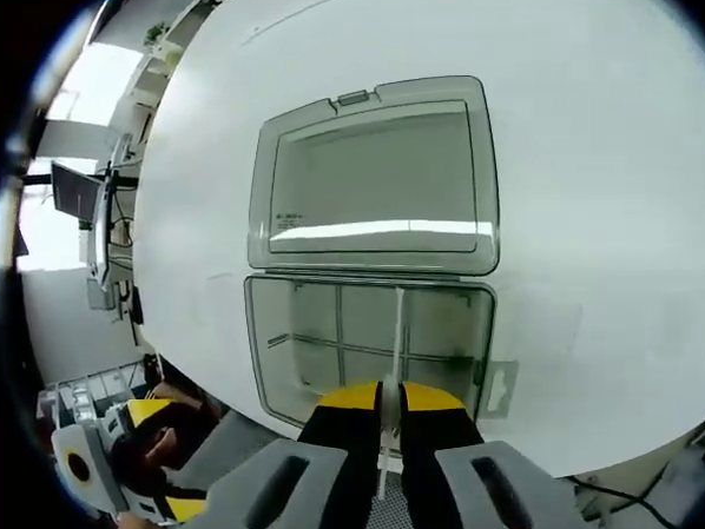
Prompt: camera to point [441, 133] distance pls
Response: approximately 12.7 centimetres

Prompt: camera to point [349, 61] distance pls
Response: approximately 18.0 centimetres

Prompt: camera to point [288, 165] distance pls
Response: approximately 17.2 centimetres

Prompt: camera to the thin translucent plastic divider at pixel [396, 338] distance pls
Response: approximately 16.5 centimetres

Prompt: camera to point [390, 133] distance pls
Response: approximately 14.3 centimetres

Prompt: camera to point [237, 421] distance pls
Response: approximately 26.8 centimetres

